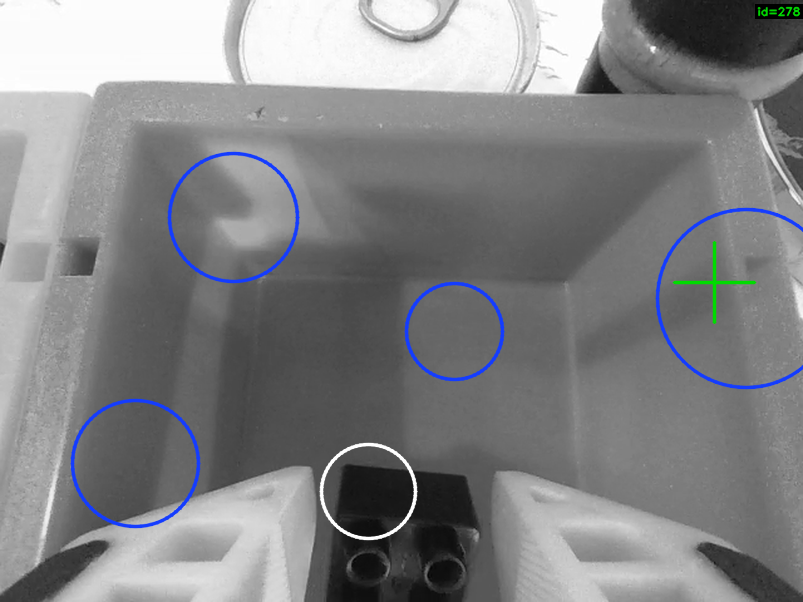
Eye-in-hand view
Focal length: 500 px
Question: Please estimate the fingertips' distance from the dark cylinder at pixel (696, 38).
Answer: Roughly 9.9 centimetres.

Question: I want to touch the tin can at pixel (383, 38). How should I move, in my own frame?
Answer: 0.6 centimetres to the left, 8.1 centimetres up and 6.5 centimetres forward from the fingertips.

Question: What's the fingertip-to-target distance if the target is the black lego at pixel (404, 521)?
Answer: The fingertips are 1.5 centimetres from the black lego at pixel (404, 521).

